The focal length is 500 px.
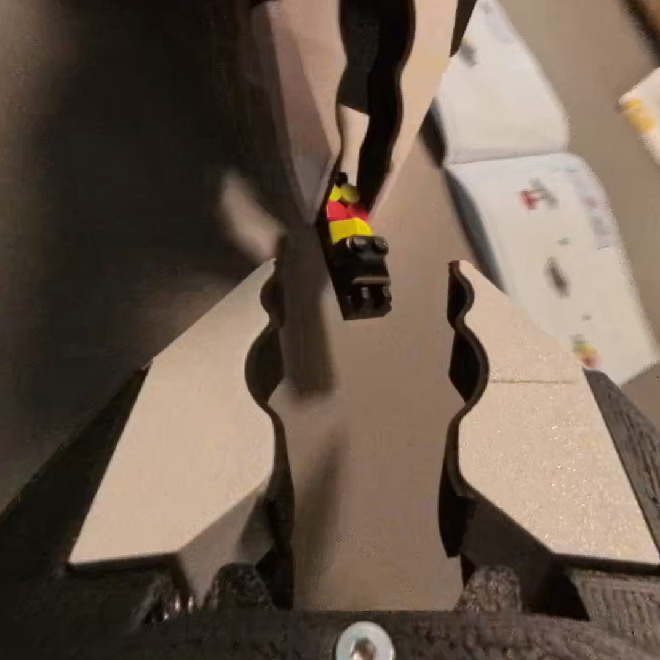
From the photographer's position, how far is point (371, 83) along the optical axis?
0.164m

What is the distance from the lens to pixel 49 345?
14.5 centimetres

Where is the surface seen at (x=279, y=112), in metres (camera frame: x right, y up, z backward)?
(-0.014, 0.067, -0.149)

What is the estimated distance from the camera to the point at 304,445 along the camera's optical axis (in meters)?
0.169

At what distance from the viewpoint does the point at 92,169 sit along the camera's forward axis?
16.3 centimetres

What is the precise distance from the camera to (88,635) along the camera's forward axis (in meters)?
0.059

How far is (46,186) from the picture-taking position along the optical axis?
156mm

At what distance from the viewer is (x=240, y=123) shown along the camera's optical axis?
0.630 ft

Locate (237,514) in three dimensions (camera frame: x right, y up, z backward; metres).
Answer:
(-0.012, -0.025, -0.070)

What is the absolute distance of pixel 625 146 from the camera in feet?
1.065

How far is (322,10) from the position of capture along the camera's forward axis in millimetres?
136

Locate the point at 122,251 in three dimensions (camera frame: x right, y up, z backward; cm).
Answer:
(-6.4, 2.6, -16.0)
